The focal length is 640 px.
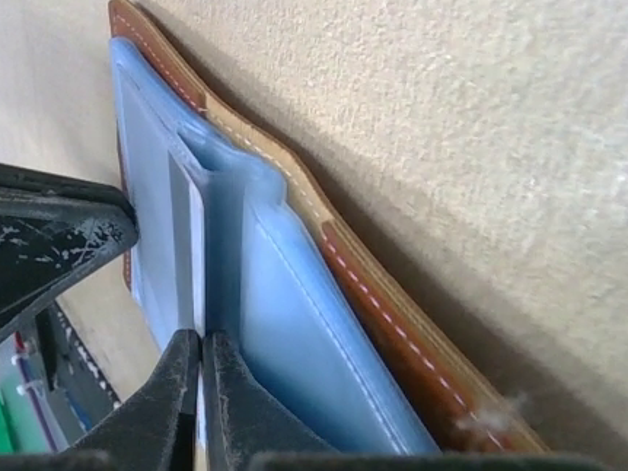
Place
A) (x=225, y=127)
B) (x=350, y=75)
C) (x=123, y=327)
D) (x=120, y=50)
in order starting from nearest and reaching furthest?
(x=350, y=75) → (x=225, y=127) → (x=120, y=50) → (x=123, y=327)

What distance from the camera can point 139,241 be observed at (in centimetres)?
17.6

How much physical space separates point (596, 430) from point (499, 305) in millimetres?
20

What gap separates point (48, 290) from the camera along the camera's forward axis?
170mm

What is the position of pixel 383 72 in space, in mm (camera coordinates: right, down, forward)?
(10, -24, 100)

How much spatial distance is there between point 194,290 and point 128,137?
4.8 cm

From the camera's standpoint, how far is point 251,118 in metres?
0.133

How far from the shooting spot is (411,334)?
0.092m

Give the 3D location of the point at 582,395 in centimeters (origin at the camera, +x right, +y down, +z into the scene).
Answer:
(3.4, 2.1, 8.6)

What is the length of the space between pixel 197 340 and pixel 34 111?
0.199m

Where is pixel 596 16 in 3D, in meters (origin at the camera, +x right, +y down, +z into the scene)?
(0.029, -0.023, 0.073)

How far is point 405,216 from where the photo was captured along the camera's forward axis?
0.104 m

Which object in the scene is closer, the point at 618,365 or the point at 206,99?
the point at 618,365

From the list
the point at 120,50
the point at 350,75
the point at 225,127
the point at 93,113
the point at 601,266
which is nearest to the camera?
the point at 601,266

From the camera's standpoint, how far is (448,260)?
9.9 cm

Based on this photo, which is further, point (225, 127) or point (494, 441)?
point (225, 127)

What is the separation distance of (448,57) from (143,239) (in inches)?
4.16

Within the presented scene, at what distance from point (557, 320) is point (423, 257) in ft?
0.075

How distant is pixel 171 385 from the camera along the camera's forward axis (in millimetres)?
100

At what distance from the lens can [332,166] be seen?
115 mm

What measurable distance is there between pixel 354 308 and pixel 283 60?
4.9 cm

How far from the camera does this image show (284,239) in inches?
4.25
